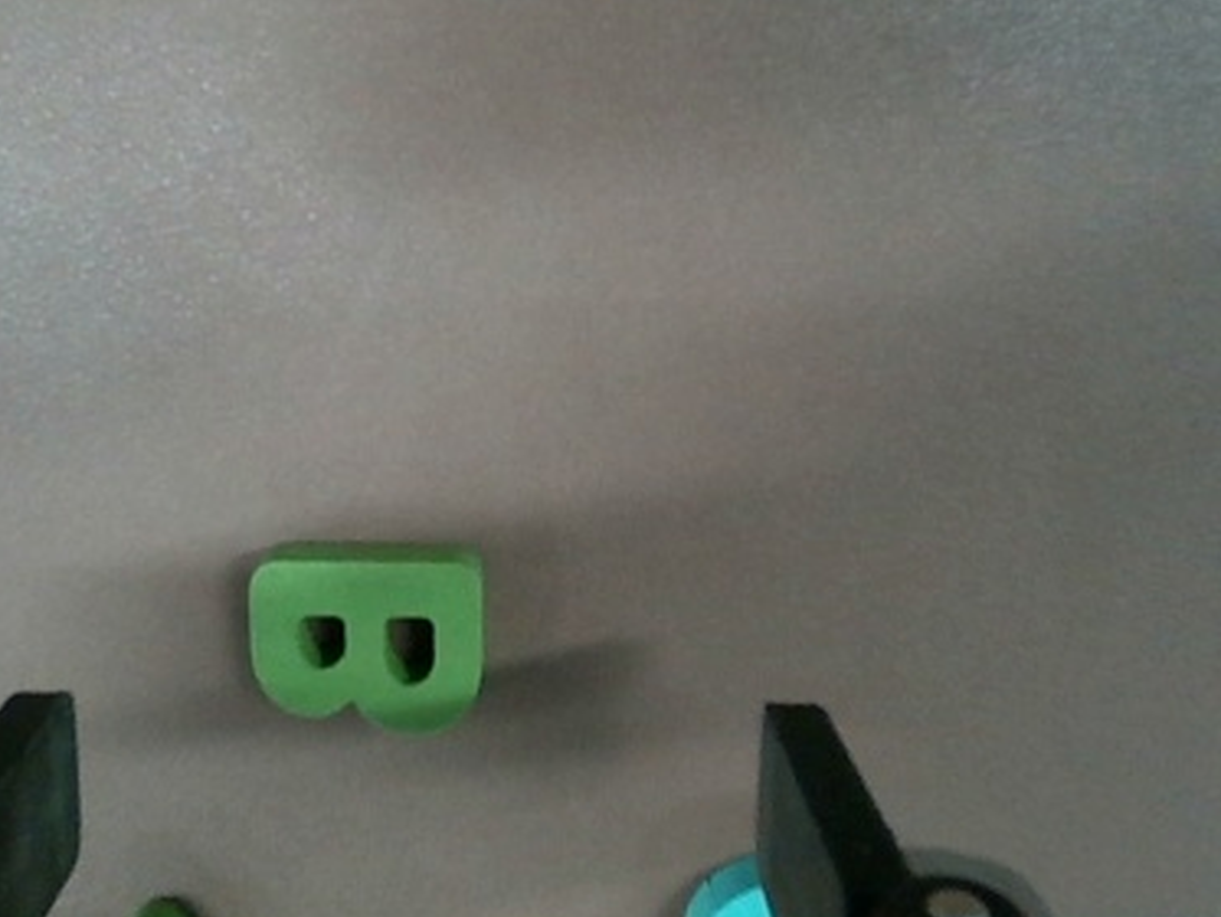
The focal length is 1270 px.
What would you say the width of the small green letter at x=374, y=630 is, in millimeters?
Best guess: 31 millimeters.
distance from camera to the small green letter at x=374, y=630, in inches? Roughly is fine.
That's 7 inches.
